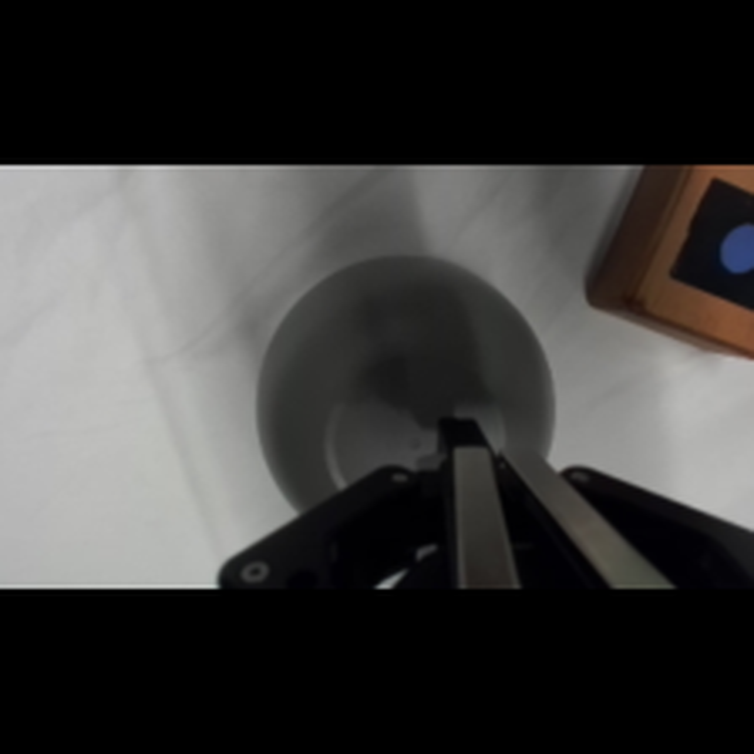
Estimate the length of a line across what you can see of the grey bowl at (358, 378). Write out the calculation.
Real size: about 15.3 cm
Edges: (260, 404), (532, 340)
Size in the image = sqrt((532 - 260)^2 + (404 - 340)^2) = 279 px
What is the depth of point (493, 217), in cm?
23.3
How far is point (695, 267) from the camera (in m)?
0.206
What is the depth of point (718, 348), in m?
0.222
